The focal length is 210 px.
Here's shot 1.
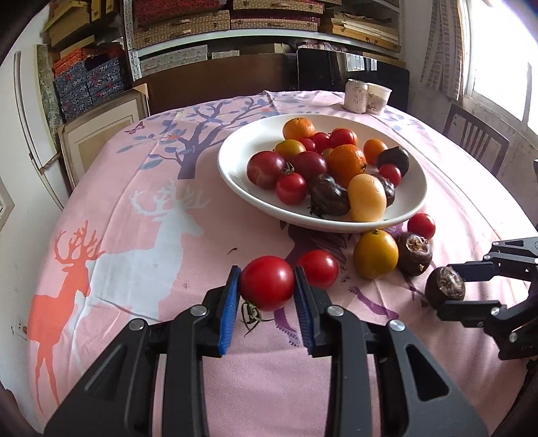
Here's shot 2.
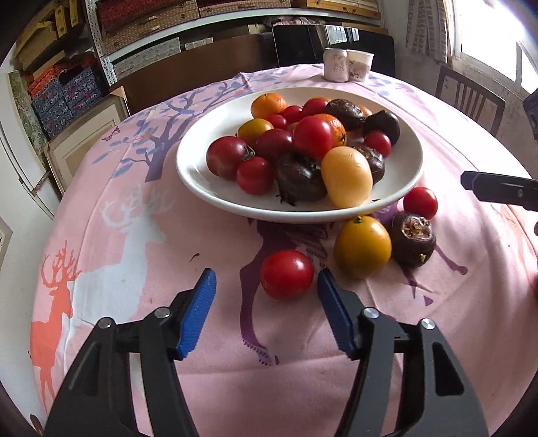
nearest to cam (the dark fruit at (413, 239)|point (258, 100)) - The dark fruit at (413, 239).
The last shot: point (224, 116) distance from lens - 25 cm.
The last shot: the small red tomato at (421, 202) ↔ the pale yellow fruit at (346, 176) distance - 7 cm.
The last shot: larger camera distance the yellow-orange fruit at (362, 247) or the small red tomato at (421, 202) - The small red tomato.
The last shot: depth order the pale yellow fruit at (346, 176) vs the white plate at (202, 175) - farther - The white plate.
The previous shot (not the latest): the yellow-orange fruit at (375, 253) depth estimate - 13 cm.
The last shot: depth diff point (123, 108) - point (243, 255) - 63 cm.
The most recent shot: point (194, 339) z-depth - 7 cm.
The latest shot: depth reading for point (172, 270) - 14 cm.
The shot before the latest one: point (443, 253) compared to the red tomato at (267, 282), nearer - The red tomato at (267, 282).
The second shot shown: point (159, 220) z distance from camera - 18 cm.
